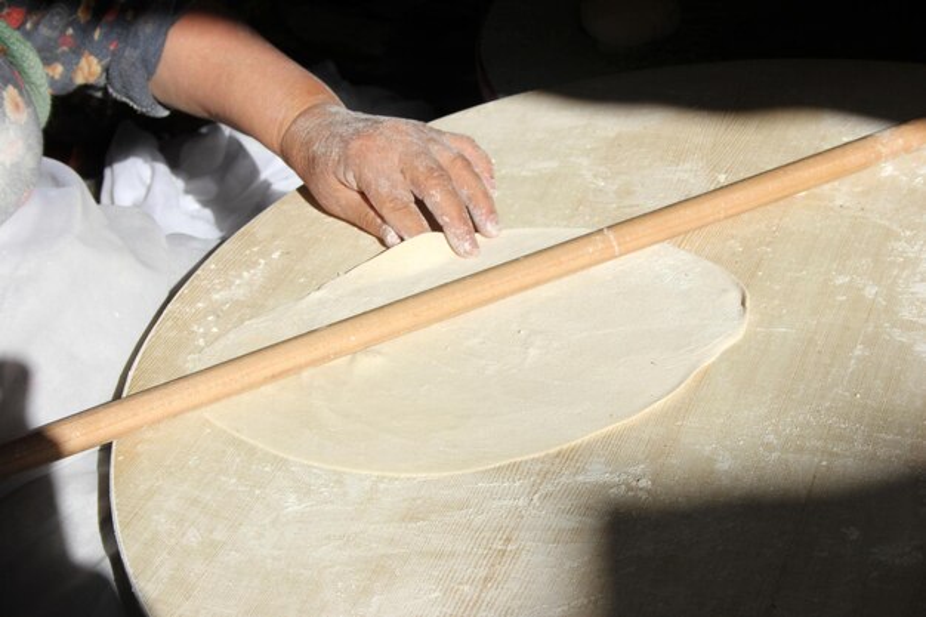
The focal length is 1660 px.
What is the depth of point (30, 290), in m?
1.324
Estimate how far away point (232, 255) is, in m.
1.336
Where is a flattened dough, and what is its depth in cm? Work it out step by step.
Position in the image: (484, 358)
Edges: (209, 412), (741, 309)
Span in pixels = √((741 - 209)² + (412 - 309)²) = 542 px
Actual span ≈ 39.0 cm
Distance = focal length · actual span / span in pixels = 1660 · 39.0 / 542 = 119.4 cm
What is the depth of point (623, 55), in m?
1.791
